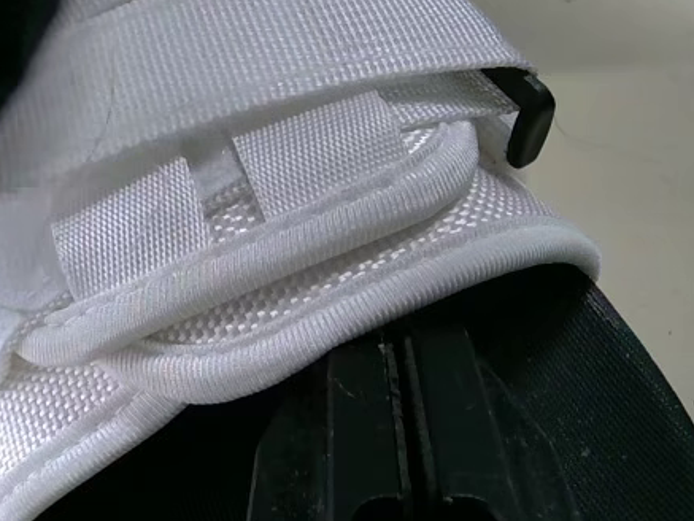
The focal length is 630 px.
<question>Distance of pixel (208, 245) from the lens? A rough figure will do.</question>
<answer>About 7 cm.</answer>
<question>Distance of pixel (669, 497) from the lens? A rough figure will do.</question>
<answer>About 9 cm.</answer>
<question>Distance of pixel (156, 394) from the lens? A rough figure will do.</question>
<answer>About 8 cm.</answer>
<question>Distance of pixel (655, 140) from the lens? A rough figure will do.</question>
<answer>About 16 cm.</answer>
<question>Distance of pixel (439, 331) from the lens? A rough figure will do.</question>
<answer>About 8 cm.</answer>
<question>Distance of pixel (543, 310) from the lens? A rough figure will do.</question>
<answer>About 10 cm.</answer>
